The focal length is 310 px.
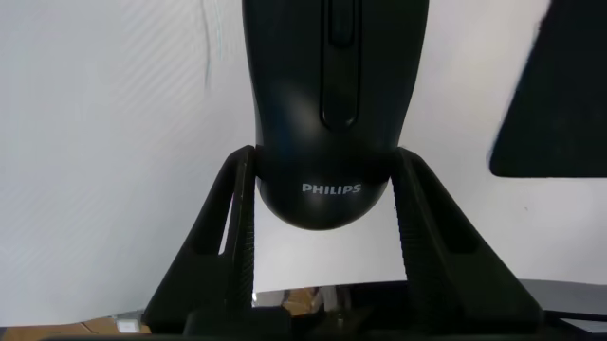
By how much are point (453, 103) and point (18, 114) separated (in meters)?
0.286

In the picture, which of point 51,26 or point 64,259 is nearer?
point 51,26

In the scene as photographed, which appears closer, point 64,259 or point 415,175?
point 415,175

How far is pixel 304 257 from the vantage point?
0.874 feet

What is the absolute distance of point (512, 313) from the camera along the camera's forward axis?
0.064m

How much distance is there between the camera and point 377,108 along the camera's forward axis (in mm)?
96

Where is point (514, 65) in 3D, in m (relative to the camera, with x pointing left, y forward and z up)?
(-0.147, 0.205, 0.070)

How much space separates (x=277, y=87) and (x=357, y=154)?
34 mm

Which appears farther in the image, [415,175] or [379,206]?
[379,206]

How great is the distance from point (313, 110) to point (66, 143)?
19.2 cm

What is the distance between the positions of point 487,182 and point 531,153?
3.9 centimetres

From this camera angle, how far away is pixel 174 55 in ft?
0.602

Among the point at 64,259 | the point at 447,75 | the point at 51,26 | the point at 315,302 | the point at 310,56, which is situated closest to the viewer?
the point at 310,56

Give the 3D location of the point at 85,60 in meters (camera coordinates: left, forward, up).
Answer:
(0.126, 0.180, 0.065)

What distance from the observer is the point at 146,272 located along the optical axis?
0.845ft

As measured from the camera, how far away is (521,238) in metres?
0.282

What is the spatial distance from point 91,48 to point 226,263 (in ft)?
0.567

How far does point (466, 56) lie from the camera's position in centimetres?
19.9

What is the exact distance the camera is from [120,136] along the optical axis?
203mm

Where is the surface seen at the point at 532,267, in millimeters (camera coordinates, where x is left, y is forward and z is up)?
(-235, 303, -98)

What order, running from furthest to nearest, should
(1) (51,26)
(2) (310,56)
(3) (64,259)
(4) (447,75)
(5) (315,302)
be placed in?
(5) (315,302) → (3) (64,259) → (4) (447,75) → (1) (51,26) → (2) (310,56)

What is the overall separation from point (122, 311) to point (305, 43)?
29.7 centimetres

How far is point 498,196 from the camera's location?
0.256m
